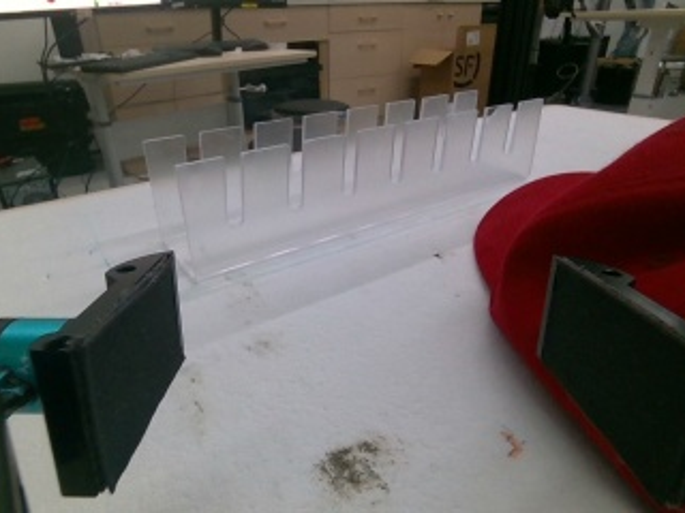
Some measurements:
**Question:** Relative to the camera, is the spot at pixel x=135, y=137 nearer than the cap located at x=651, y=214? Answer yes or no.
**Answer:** no

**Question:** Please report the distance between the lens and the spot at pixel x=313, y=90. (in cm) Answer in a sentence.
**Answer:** The spot at pixel x=313, y=90 appears at a camera distance of 268.0 centimetres.

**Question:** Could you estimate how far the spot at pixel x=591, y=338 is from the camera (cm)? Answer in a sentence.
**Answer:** From the lens, the spot at pixel x=591, y=338 is about 8.7 centimetres away.

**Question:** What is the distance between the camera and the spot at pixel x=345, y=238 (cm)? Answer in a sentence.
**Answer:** The z-distance from the camera to the spot at pixel x=345, y=238 is 30.8 centimetres.

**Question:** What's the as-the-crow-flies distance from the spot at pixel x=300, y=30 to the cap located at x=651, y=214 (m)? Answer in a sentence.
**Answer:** The cap located at x=651, y=214 lies at a distance from the spot at pixel x=300, y=30 of about 2.660 metres.

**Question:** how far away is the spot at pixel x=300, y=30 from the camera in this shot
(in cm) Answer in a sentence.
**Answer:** In camera coordinates, the spot at pixel x=300, y=30 has a depth of 250.1 centimetres.

